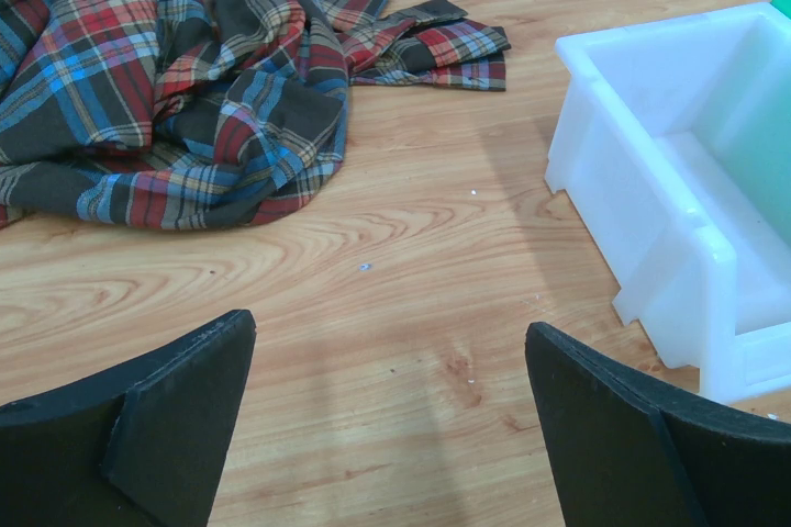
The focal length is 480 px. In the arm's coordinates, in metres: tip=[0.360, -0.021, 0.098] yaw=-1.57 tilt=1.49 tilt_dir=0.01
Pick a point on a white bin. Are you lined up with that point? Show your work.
White bin: pixel (699, 156)
Going straight down, the gripper lands at: (404, 416)
Offset right in the image: about 0.185 m
Offset up in the image: about 0.160 m
Image right, in the arm's axes = (cos(yaw), sin(yaw)) = (cos(-1.57), sin(-1.57)) = (0.001, -1.000)
Image up, in the arm's axes = (-sin(yaw), cos(yaw)) = (1.000, 0.001)
Move = offset right * image right + offset up * image up = 0.185 * (0.001, -1.000) + 0.160 * (1.000, 0.001) = (0.160, -0.185) m
New position = tip + move = (0.360, -0.021) + (0.160, -0.185) = (0.520, -0.206) m
Distance to move = sqrt(0.160^2 + (-0.185)^2) = 0.245 m
Lined up (within 0.02 m)? 0.245 >= 0.02, so no
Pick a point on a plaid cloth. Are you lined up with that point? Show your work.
Plaid cloth: pixel (135, 112)
Going straight down, the gripper lands at: (404, 416)
Offset right in the image: about -0.157 m
Offset up in the image: about 0.162 m
Image right, in the arm's axes = (cos(yaw), sin(yaw)) = (cos(-1.57), sin(-1.57)) = (0.001, -1.000)
Image up, in the arm's axes = (-sin(yaw), cos(yaw)) = (1.000, 0.001)
Move = offset right * image right + offset up * image up = -0.157 * (0.001, -1.000) + 0.162 * (1.000, 0.001) = (0.162, 0.157) m
New position = tip + move = (0.360, -0.021) + (0.162, 0.157) = (0.522, 0.136) m
Distance to move = sqrt(0.162^2 + 0.157^2) = 0.226 m
Lined up (within 0.02 m)? 0.226 >= 0.02, so no
